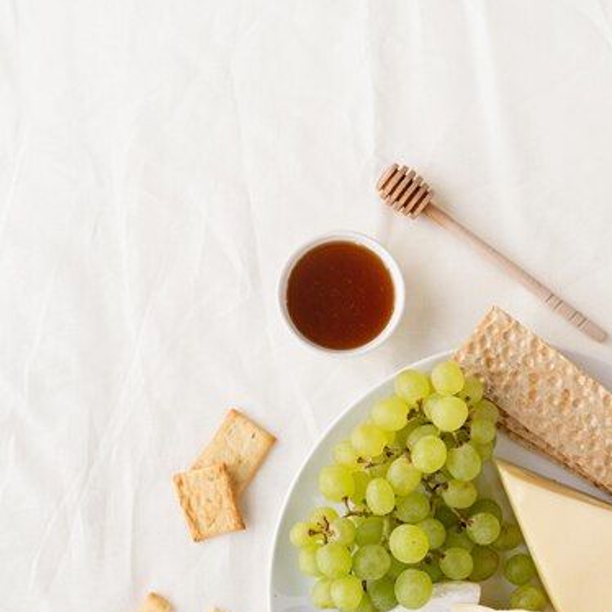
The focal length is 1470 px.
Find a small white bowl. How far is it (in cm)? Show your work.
Pixel: (380, 256)
Endpoints: (279, 279), (405, 300)
Size in pixels = sqrt((405 - 279)^2 + (300 - 279)^2) = 128 px
Real size: about 7.6 cm
Distance = focal length * real size / size in pixels = 1470 * 7.6 / 128 = 87.3 cm
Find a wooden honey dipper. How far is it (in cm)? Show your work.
Pixel: (421, 203)
Endpoints: (383, 174), (604, 339)
Size in pixels = sqrt((604 - 383)^2 + (339 - 174)^2) = 276 px
Real size: about 16.7 cm
Distance = focal length * real size / size in pixels = 1470 * 16.7 / 276 = 88.9 cm
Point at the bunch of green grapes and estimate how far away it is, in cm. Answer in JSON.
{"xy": [411, 503], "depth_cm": 81.2}
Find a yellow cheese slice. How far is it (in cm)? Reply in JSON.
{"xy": [585, 550], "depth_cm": 83.4}
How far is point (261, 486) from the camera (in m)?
0.903
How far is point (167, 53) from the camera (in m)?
0.923
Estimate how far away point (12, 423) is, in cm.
92.0
